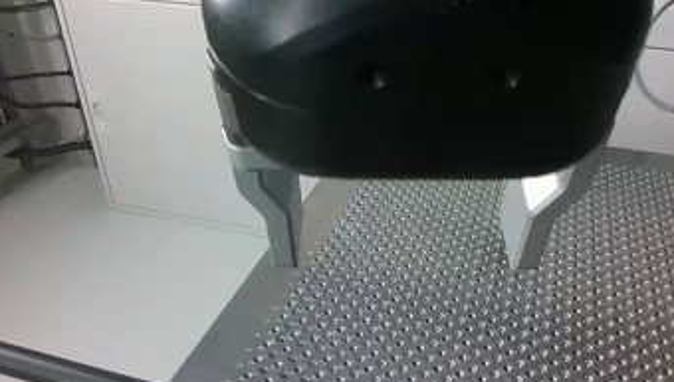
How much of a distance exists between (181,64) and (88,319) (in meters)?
0.72

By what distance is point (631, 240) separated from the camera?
0.70 m

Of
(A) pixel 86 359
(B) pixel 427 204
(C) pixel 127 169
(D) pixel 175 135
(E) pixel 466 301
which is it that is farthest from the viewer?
(C) pixel 127 169

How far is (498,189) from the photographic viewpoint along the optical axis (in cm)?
81.0

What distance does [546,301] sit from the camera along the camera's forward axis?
24.10 inches

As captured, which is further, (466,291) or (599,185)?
(599,185)

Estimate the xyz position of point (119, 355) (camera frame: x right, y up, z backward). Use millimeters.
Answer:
(-531, -404, -1484)

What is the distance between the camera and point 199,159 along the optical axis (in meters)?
1.80

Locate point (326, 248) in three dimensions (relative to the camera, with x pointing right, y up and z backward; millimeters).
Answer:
(-13, -67, -694)

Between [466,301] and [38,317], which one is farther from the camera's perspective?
[38,317]

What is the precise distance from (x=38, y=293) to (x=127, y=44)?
2.383 feet

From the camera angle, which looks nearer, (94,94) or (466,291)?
(466,291)

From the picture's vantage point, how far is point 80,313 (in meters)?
1.62

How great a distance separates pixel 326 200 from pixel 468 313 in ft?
0.86

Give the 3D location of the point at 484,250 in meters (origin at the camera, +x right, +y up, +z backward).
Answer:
(0.171, -0.069, -0.690)

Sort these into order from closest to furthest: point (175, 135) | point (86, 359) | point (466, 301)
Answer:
point (466, 301) → point (86, 359) → point (175, 135)

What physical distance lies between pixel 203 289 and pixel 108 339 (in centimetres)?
26.9

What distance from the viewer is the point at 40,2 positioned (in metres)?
1.89

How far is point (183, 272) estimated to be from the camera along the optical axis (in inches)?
68.52

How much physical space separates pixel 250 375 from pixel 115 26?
1.37 metres

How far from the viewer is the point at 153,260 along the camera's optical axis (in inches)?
70.58

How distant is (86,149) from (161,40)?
77.3 centimetres

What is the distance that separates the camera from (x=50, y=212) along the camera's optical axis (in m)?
2.02
